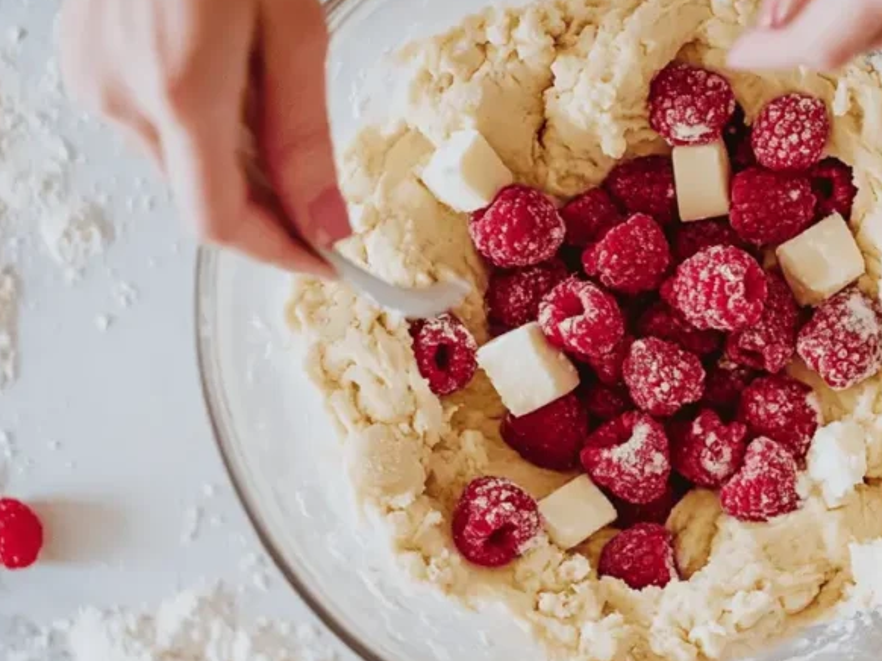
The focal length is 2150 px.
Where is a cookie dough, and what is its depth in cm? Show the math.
Pixel: (562, 152)
Opposite edges: (432, 40), (879, 605)
Size in the image = √((879 − 432)² + (605 − 40)²) = 720 px
Physical size ≈ 18.7 cm
Distance from the camera = focal length × physical size ÷ size in the image = 2150 × 18.7 ÷ 720 = 55.8 cm
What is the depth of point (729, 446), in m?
0.563
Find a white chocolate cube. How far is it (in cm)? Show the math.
Pixel: (526, 370)
Opposite edges: (482, 346), (570, 391)
Size in the image = √((570 − 482)² + (391 − 346)²) = 99 px
Physical size ≈ 2.6 cm
Distance from the camera = focal length × physical size ÷ size in the image = 2150 × 2.6 ÷ 99 = 56.5 cm
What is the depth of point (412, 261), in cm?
55.6
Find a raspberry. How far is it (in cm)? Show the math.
Pixel: (717, 290)
Opposite edges: (661, 290), (767, 290)
Size in the image = 767 − 661 = 106 px
Physical size ≈ 2.7 cm
Distance from the camera = focal length × physical size ÷ size in the image = 2150 × 2.7 ÷ 106 = 54.8 cm
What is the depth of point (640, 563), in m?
0.558
